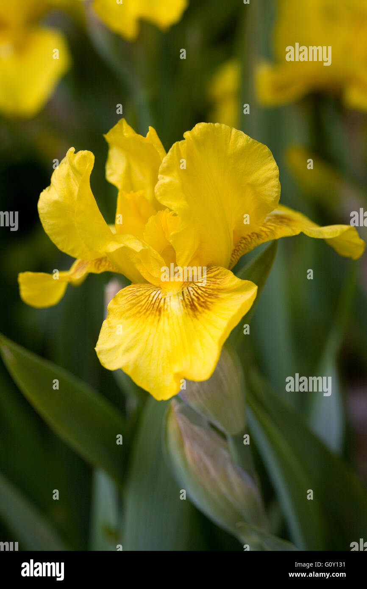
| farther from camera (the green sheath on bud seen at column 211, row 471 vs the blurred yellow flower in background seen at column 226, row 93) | blurred yellow flower in background |
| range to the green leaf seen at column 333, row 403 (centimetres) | 25.9 |
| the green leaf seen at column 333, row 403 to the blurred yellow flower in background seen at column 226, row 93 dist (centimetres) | 15.4 |
